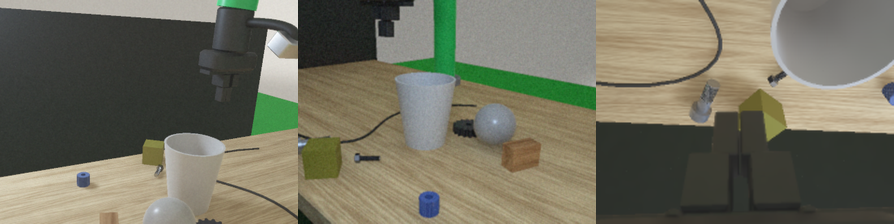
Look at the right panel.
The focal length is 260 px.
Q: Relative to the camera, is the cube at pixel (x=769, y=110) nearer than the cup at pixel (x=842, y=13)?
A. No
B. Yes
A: A
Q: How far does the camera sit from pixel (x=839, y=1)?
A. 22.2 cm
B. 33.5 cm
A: A
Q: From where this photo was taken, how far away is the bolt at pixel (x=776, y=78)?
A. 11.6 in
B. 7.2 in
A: A
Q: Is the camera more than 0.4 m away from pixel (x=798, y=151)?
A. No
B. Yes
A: B
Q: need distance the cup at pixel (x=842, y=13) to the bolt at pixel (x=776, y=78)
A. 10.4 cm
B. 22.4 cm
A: A
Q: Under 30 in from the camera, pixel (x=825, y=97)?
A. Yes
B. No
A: A
